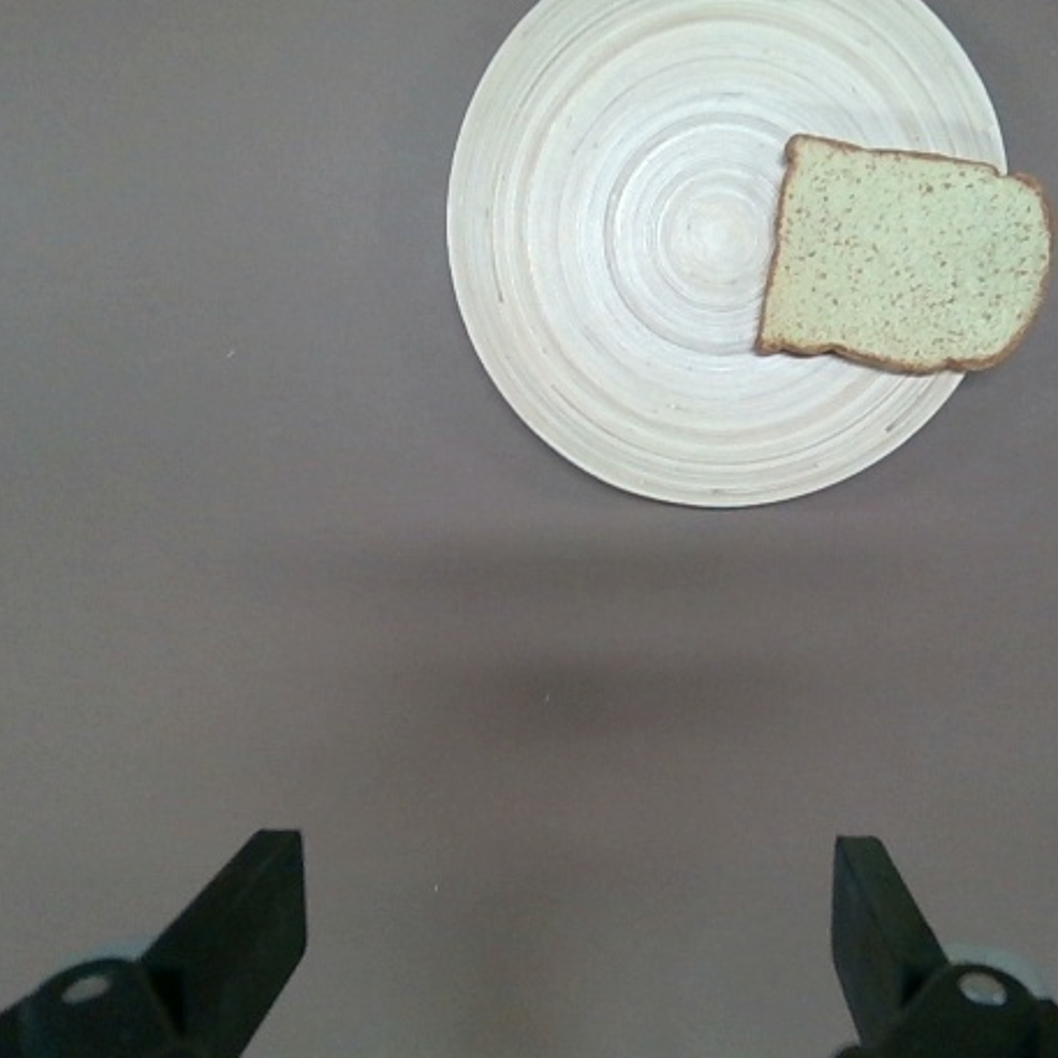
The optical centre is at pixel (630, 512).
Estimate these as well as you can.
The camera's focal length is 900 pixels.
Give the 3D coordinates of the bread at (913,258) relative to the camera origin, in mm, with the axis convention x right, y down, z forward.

(149, -134, 471)

